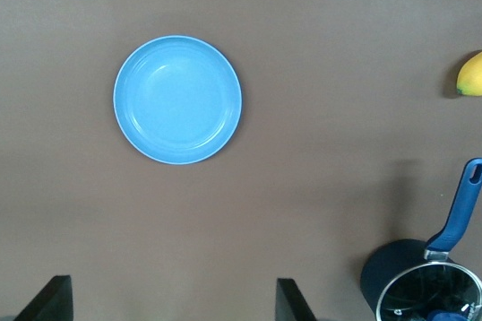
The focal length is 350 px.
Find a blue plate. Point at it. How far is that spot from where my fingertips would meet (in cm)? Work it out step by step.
Where the fingertips would meet: at (177, 286), depth: about 16.4 cm
Blue plate: at (176, 87), depth: about 54.6 cm
Forward = object depth - fingertip depth = 54.6 - 16.4 = 38.2 cm
Right of the fingertips: about -2.6 cm
Down from the fingertips: about -17.4 cm
Straight-line distance = sqrt(forward^2 + right^2 + down^2) = sqrt(38.2^2 + (-2.6)^2 + (-17.4)^2) = 42.1 cm
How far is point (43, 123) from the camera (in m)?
0.578
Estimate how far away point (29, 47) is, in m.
0.545
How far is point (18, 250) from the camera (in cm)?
64.6
